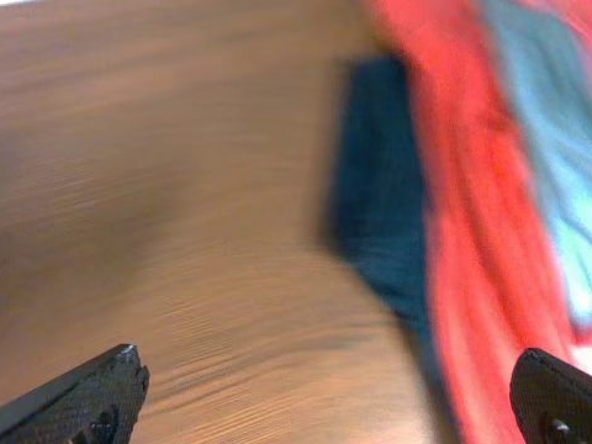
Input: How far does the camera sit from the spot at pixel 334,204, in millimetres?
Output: 357 millimetres.
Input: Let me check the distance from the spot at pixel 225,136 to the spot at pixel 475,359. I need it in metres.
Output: 0.285 metres.
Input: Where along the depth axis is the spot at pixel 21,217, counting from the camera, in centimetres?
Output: 35.0 centimetres.
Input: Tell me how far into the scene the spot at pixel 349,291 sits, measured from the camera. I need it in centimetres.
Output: 32.9 centimetres.
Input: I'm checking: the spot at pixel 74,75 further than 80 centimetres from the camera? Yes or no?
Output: No.
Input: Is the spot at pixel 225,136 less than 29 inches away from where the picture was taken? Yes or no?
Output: Yes.
